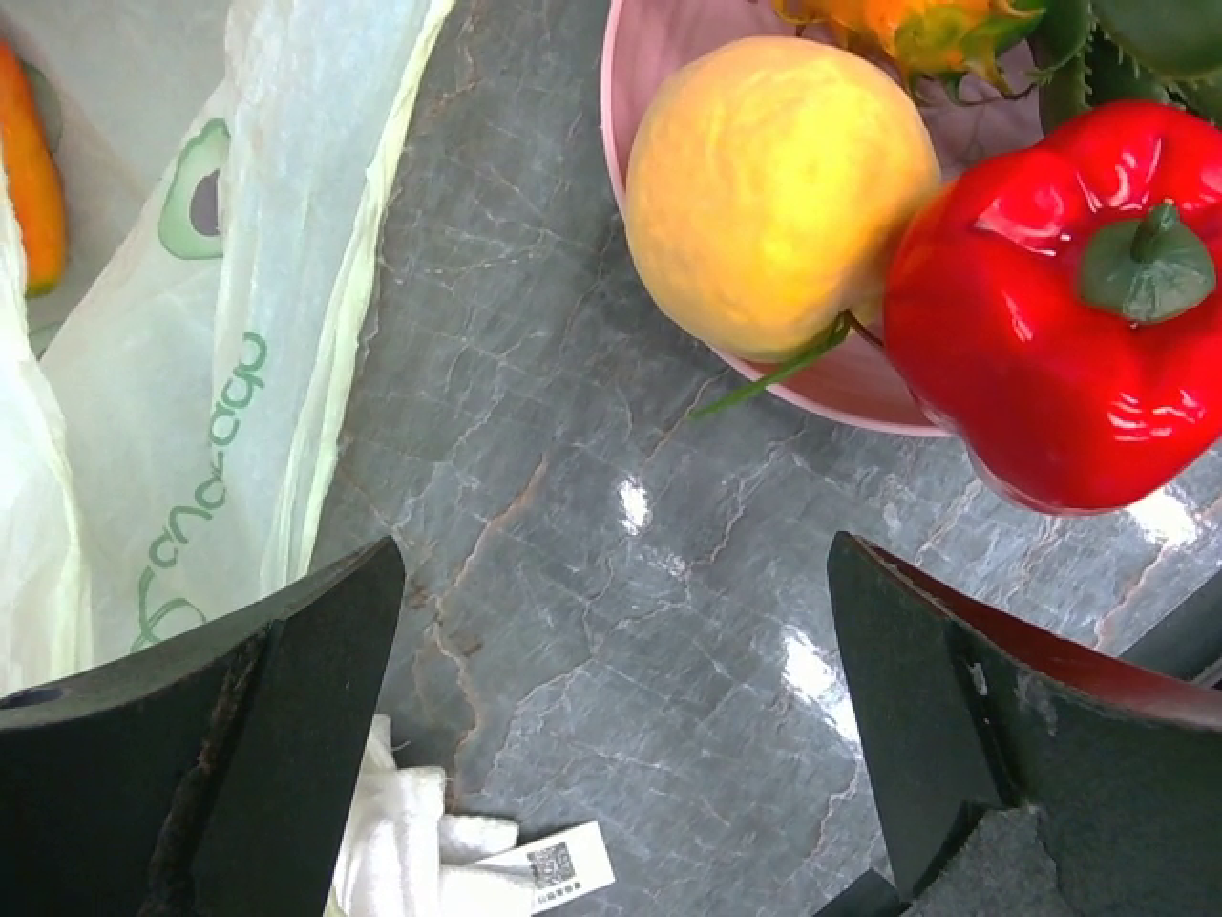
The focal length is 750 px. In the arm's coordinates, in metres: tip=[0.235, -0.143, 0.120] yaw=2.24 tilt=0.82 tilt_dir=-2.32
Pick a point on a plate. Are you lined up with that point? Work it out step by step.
Plate: at (655, 37)
Where the gripper would land if lowered vertically: (669, 491)
Error right in the picture ~ -0.003 m
Error up in the picture ~ 0.144 m
Picture right, in the arm's axes = (cos(yaw), sin(yaw)) = (cos(2.24), sin(2.24)) = (-0.620, 0.784)
Picture up, in the arm's axes = (-sin(yaw), cos(yaw)) = (-0.784, -0.620)
Move = error right * picture right + error up * picture up = -0.003 * (-0.620, 0.784) + 0.144 * (-0.784, -0.620) = (-0.111, -0.092) m
New position = tip + move = (0.235, -0.143) + (-0.111, -0.092) = (0.124, -0.235) m
Length of the move = sqrt((-0.111)**2 + (-0.092)**2) = 0.144 m
Lined up (within 0.02 m)? 0.144 >= 0.02, so no
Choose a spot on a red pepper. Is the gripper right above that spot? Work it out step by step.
Red pepper: at (1054, 304)
Where the gripper would land if lowered vertically: (669, 491)
Error right in the picture ~ 0.081 m
Error up in the picture ~ 0.048 m
Picture right, in the arm's axes = (cos(yaw), sin(yaw)) = (cos(2.24), sin(2.24)) = (-0.620, 0.784)
Picture up, in the arm's axes = (-sin(yaw), cos(yaw)) = (-0.784, -0.620)
Move = error right * picture right + error up * picture up = 0.081 * (-0.620, 0.784) + 0.048 * (-0.784, -0.620) = (-0.088, 0.034) m
New position = tip + move = (0.235, -0.143) + (-0.088, 0.034) = (0.147, -0.109) m
Length of the move = sqrt((-0.088)**2 + 0.034**2) = 0.094 m
Lined up (within 0.02 m)? 0.094 >= 0.02, so no
